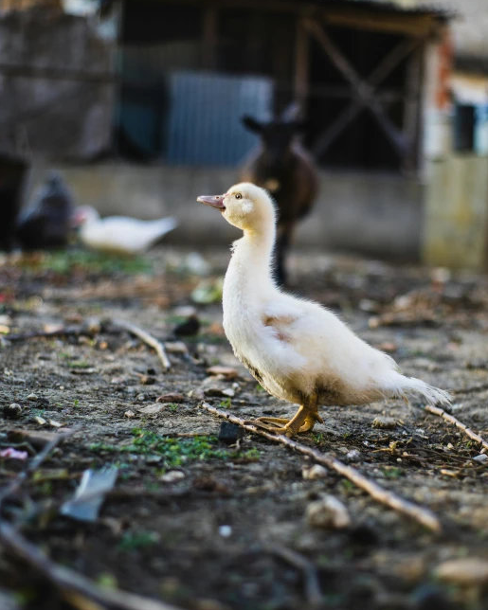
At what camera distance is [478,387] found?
4293 millimetres

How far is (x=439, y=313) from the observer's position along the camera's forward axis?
7001 millimetres

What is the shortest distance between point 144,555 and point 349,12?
1345cm

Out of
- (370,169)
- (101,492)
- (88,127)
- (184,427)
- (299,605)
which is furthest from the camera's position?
(370,169)

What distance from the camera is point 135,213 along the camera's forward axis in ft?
42.2

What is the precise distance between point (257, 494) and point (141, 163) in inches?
475

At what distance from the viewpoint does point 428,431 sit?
353 centimetres

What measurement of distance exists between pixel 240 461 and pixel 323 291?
5289mm

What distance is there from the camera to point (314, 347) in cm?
310

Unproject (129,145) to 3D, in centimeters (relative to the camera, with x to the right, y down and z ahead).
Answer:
(-200, -278, 1408)

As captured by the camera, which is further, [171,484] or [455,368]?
[455,368]

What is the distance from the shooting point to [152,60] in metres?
14.0

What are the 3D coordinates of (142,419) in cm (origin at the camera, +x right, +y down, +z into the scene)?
(-42, 47, 330)

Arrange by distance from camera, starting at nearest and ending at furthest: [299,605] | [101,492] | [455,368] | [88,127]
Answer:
[299,605] → [101,492] → [455,368] → [88,127]

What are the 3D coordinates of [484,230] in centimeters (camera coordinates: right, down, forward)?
(319, -98, 1067)

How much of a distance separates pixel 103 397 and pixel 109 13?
12.2 metres

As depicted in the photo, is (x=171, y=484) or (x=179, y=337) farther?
(x=179, y=337)

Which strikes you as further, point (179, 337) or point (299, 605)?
point (179, 337)

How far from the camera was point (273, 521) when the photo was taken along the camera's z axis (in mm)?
2320

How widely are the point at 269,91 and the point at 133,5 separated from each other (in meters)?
2.82

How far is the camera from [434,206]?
11.8 metres

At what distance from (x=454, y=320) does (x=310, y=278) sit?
2.44 meters

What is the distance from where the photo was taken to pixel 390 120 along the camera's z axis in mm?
15934
